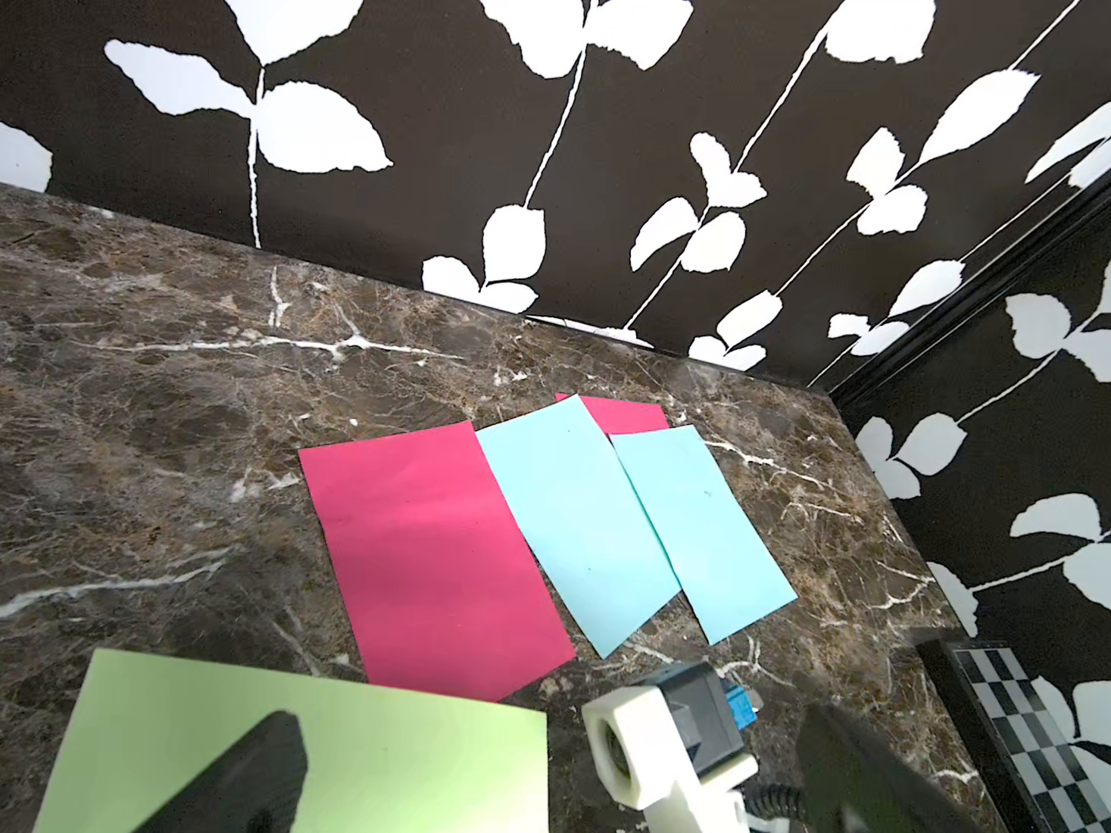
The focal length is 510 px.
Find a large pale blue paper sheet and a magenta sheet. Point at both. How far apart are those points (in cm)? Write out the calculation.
Large pale blue paper sheet: pixel (575, 506), depth ≈ 47.2 cm
Magenta sheet: pixel (449, 603), depth ≈ 36.7 cm
Offset in the image plane ≈ 11.1 cm
Depth offset = 47.2 - 36.7 = 10.5 cm
Total distance = sqrt(offset in the image plane^2 + depth offset^2) = sqrt(11.1^2 + 10.5^2) = 15.3 cm
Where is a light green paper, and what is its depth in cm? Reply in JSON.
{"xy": [424, 800], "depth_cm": 15.3}
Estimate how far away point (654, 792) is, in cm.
15.9
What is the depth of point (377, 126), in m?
0.448
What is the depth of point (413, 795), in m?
0.152
